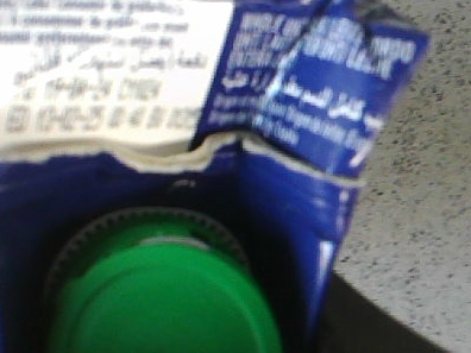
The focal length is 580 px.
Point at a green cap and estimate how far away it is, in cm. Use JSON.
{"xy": [164, 335], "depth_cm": 7.4}
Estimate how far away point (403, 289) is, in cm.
28.0
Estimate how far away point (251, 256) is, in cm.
9.0
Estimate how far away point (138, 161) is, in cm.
7.8
